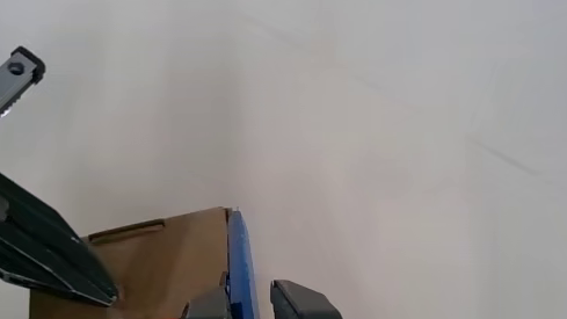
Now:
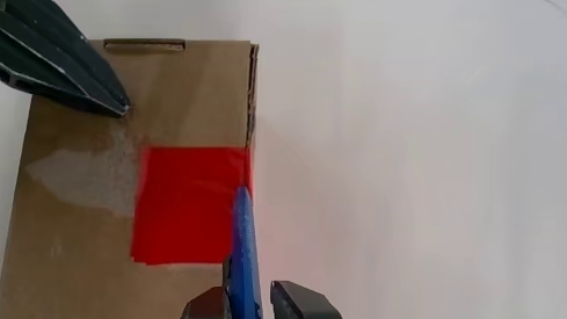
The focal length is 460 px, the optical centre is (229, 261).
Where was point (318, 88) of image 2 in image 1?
[311, 242]
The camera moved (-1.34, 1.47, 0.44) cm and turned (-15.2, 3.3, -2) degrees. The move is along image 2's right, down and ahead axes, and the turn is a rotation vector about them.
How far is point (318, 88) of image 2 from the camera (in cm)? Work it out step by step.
Same point in image 1: (311, 242)
Lens distortion: small
With the camera's turn undone = (311, 242) rotated by (15.2, -3.3, 2) degrees = (290, 119)
Parallax in y = 119 - 88 = 31 px
Pixels from centre = 119 - 261 = -142 px
Depth = (focal length · move down - pixels from centre · move ahead) / parallax = (460 · 1.47 - (-142) · 0.44) / 31 = (676.2 - (-62.48)) / 31 = 738.68 / 31 = 23.8 cm
